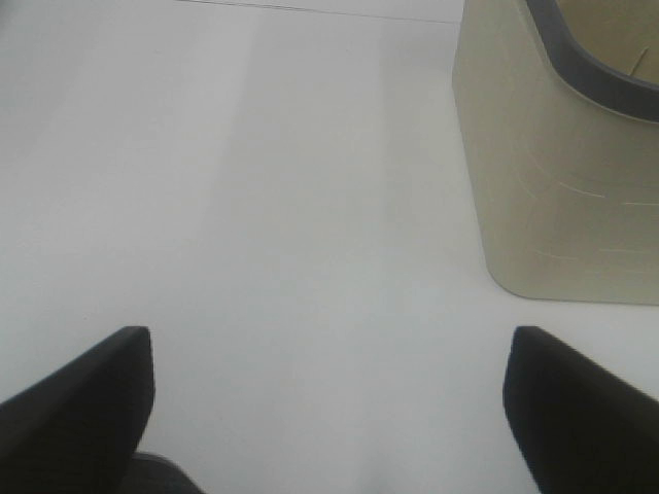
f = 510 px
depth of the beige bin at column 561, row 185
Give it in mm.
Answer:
About 305 mm.
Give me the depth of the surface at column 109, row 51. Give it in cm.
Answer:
About 60.4 cm.
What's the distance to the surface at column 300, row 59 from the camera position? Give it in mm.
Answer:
About 599 mm.
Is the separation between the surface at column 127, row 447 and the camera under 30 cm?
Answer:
Yes.
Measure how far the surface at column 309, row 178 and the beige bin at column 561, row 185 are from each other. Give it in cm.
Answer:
About 23.3 cm.
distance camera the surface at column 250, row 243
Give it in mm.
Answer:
About 429 mm.
